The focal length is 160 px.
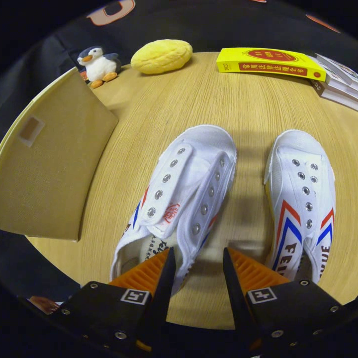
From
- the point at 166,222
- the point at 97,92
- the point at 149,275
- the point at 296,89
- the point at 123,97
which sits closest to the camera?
the point at 149,275

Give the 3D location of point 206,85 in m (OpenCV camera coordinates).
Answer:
(0.049, -0.219, 0.279)

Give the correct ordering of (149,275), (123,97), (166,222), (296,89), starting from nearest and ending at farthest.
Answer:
(149,275)
(166,222)
(296,89)
(123,97)

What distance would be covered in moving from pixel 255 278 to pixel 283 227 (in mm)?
57

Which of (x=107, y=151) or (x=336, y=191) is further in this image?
(x=107, y=151)

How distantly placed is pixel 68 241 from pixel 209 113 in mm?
357

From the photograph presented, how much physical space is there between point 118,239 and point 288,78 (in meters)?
0.487

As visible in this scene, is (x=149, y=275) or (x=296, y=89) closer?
(x=149, y=275)

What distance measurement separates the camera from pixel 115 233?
0.677 ft

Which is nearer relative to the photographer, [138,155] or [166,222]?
[166,222]

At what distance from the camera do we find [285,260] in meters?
0.097

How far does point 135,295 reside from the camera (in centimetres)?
6.3

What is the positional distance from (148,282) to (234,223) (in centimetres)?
12.3

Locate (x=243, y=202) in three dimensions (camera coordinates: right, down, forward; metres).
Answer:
(0.075, 0.031, 0.178)

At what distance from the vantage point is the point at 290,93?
0.712ft

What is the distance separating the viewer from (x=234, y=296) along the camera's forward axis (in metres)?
0.070

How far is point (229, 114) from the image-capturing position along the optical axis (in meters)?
0.233

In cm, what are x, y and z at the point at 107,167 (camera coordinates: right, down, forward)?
(-12.1, -2.3, 25.8)

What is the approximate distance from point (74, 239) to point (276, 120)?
1.271ft

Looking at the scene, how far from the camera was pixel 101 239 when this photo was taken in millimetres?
209

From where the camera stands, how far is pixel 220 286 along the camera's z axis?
5.73 inches

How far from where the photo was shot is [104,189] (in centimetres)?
24.1

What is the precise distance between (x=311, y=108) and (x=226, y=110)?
164 mm
